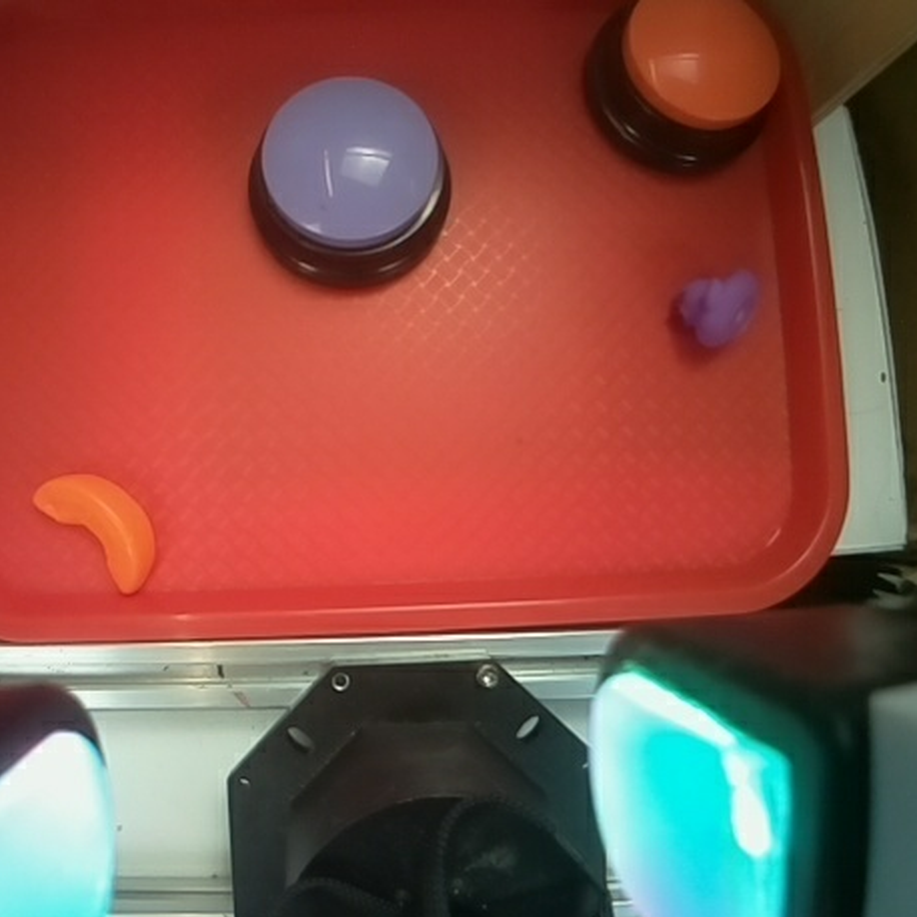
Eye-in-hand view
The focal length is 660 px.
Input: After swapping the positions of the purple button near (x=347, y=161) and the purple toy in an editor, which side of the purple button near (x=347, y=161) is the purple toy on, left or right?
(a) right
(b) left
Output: b
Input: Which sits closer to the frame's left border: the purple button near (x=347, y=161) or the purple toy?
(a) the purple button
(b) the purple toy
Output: a
